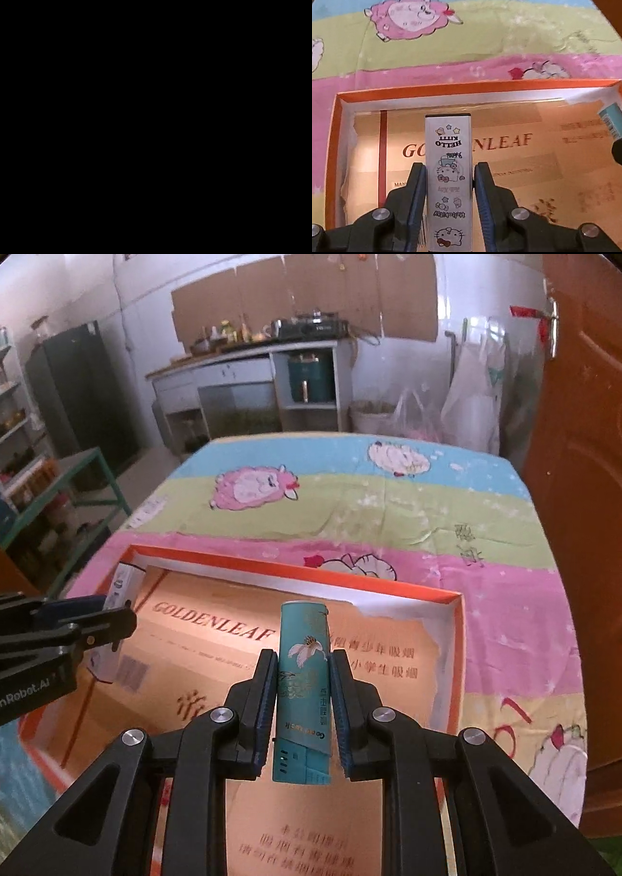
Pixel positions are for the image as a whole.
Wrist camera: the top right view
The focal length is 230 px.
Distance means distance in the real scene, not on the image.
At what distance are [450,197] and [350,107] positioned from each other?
0.13 meters

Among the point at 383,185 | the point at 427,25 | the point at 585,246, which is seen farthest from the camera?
the point at 427,25

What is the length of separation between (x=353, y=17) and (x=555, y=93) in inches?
11.17

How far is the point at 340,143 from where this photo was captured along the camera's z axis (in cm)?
17.3

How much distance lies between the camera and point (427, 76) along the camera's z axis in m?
0.23

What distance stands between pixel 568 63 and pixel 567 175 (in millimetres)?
152

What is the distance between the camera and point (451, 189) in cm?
11.5

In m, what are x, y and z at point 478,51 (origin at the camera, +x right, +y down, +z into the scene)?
(0.014, -0.086, 0.261)

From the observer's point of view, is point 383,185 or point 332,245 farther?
point 383,185

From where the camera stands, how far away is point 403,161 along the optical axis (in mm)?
186

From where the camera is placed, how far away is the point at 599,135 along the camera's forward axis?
0.22 metres

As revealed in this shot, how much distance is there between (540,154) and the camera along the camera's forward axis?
20.4 cm

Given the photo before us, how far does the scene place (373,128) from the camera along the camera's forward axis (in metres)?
0.20

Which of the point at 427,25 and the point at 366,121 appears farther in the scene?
the point at 427,25

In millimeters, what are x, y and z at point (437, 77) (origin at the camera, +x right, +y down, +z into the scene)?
(-30, -50, 236)

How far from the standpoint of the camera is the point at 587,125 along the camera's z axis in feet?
0.74

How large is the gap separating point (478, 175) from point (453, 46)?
0.623 ft
